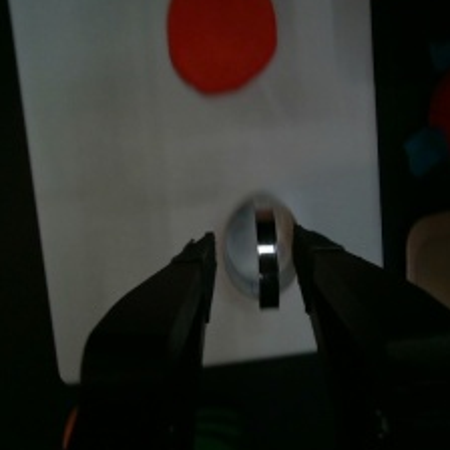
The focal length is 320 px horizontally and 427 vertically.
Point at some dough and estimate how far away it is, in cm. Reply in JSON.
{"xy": [221, 21], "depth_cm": 23.9}
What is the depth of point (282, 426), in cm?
26.8
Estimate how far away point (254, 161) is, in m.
0.249
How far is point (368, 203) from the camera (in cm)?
25.2
